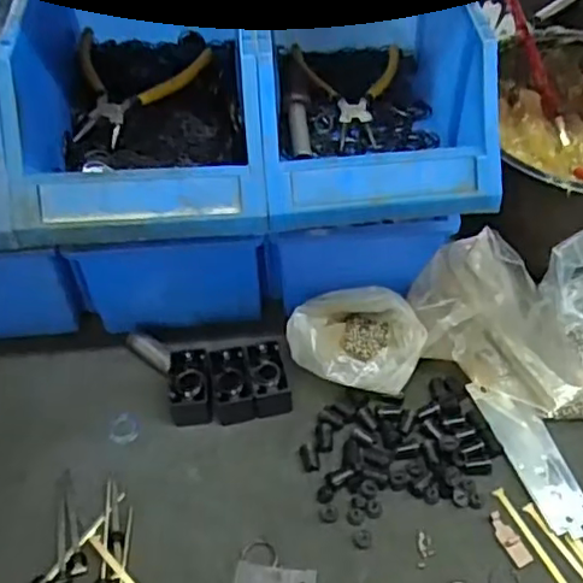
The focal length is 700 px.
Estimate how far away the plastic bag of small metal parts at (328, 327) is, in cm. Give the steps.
Opposite edges: (286, 338), (427, 338)
Real span ≈ 11.5 cm
Span in the image = 427 - 286 = 141 px
Depth = focal length × real span / span in the image = 700 × 11.5 / 141 = 57.1 cm
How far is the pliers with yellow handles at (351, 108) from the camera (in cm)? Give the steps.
Opposite edges: (290, 53), (401, 53)
Real span ≈ 9.1 cm
Span in the image = 401 - 290 = 111 px
Depth = focal length × real span / span in the image = 700 × 9.1 / 111 = 57.4 cm
